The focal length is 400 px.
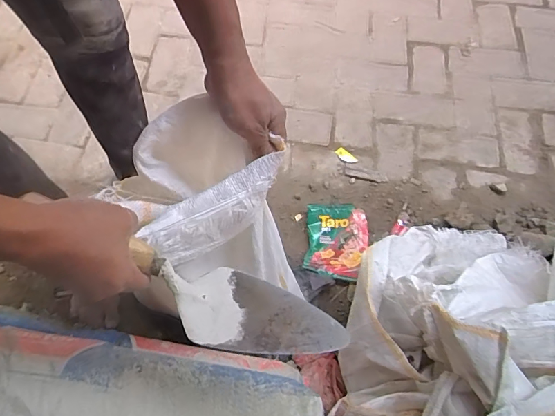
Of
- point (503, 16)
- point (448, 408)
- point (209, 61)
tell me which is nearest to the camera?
point (209, 61)

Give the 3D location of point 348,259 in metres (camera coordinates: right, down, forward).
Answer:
(0.154, 0.113, 0.897)

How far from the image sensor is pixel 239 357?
0.652 m

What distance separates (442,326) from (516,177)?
0.601 metres

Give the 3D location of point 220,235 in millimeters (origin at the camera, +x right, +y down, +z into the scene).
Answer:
(-66, 32, 461)

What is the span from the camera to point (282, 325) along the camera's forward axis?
0.369 m

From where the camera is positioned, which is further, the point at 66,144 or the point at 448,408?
the point at 66,144

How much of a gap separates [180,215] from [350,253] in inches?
20.84

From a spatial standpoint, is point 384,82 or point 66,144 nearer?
point 66,144

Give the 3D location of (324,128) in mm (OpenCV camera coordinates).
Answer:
(118, -201, 1043)

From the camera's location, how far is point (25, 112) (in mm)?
1039

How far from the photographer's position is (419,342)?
690mm

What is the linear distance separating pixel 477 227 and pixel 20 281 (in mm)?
1004

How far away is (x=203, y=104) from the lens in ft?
1.528

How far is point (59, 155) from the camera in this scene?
995 mm

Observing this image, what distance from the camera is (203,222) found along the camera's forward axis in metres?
0.428

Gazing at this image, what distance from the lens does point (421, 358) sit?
2.252ft

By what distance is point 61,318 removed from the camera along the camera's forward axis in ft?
2.577

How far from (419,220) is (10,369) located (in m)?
0.809

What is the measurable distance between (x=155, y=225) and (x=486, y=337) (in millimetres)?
410

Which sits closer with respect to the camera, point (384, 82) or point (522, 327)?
point (522, 327)

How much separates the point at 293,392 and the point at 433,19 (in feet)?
3.763

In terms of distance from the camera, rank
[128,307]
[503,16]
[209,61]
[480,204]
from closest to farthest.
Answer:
[209,61]
[128,307]
[480,204]
[503,16]
